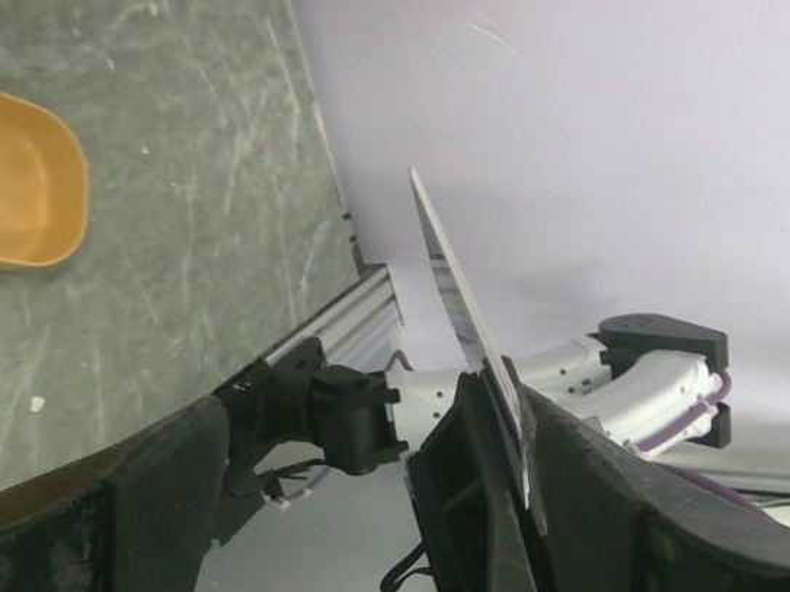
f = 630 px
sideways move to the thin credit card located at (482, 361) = right 2.8 cm
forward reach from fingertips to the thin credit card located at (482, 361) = 2.7 cm
